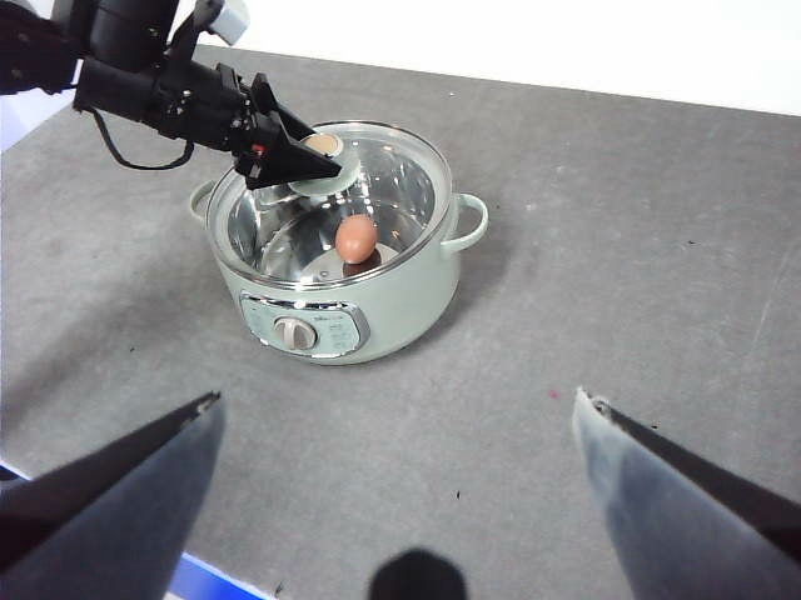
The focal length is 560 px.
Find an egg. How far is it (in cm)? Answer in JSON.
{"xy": [357, 234], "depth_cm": 58.3}
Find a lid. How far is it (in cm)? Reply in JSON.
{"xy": [273, 234], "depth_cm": 61.8}
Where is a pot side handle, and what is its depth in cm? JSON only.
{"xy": [466, 200], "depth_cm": 54.4}
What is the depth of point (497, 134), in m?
0.80
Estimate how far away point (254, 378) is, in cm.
58.2
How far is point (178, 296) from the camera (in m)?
0.67
